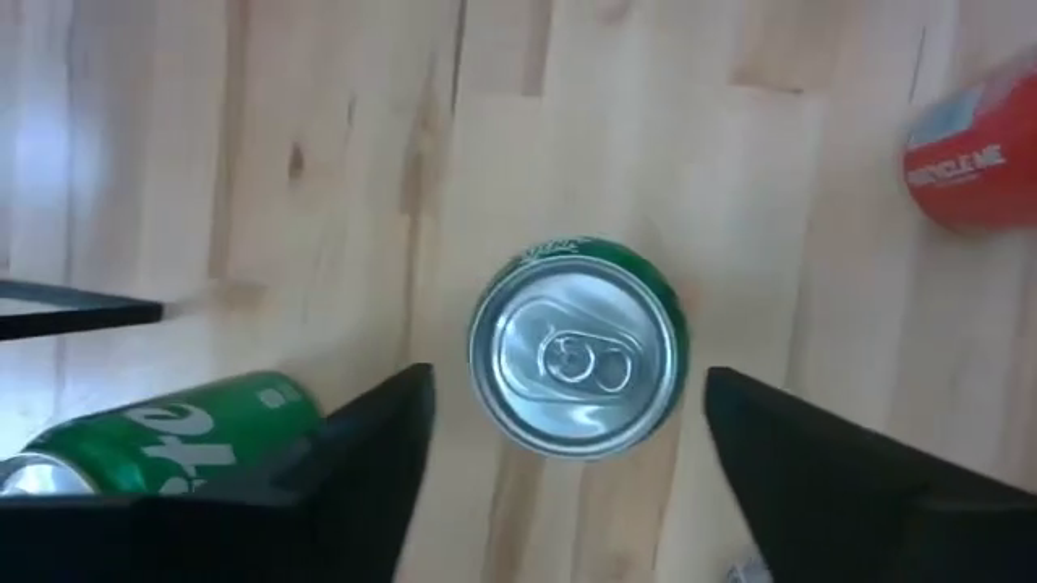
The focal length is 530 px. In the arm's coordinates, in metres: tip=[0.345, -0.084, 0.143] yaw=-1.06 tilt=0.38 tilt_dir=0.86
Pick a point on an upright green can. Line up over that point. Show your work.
Upright green can: at (579, 365)
Where the gripper would land: (577, 370)
Gap right in the image ≈ 0.000 m
Gap up in the image ≈ 0.001 m
Image right, in the arm's axes = (cos(yaw), sin(yaw)) = (cos(-1.06), sin(-1.06)) = (0.489, -0.872)
Image up, in the arm's axes = (-sin(yaw), cos(yaw)) = (0.872, 0.489)
Move = gap right × image right + gap up × image up = 0.000 × (0.489, -0.872) + 0.001 × (0.872, 0.489) = (0.001, 0.000) m
Target = tip + move = (0.345, -0.084) + (0.001, 0.000) = (0.346, -0.084) m
Length of the move = √(0.001² + 0.000²) = 0.001 m
Lined up already (within 0.02 m)? 0.001 < 0.02, so yes
